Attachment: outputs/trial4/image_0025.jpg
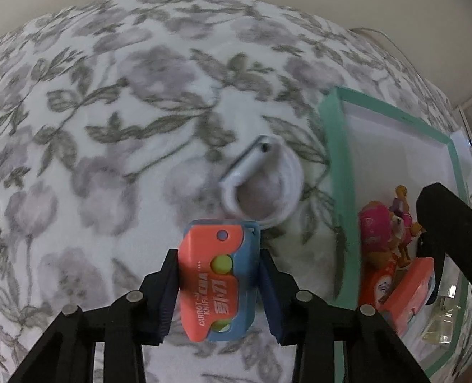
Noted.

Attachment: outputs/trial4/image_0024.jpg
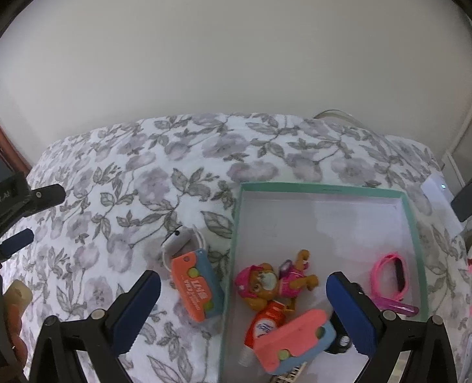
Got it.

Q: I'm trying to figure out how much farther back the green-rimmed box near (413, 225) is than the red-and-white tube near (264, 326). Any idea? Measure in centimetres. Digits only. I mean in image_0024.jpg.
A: 2.8
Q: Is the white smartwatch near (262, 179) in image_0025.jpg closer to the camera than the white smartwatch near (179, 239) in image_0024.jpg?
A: Yes
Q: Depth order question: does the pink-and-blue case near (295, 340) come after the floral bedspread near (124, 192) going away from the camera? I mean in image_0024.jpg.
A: No
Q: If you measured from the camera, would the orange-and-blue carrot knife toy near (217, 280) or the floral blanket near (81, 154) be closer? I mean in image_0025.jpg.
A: orange-and-blue carrot knife toy
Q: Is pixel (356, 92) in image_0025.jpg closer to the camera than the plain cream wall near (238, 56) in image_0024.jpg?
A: Yes
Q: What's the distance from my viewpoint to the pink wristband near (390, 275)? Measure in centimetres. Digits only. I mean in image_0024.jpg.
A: 17.1
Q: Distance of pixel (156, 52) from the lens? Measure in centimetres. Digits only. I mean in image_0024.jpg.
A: 32.3
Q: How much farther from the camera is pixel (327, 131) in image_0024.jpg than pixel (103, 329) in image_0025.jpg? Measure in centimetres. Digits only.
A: 27.3
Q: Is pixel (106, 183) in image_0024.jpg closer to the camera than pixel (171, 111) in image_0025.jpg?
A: No
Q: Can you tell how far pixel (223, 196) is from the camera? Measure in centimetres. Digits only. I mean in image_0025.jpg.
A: 14.7
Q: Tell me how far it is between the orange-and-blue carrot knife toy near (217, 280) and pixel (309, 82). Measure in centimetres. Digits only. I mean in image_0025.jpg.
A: 19.4
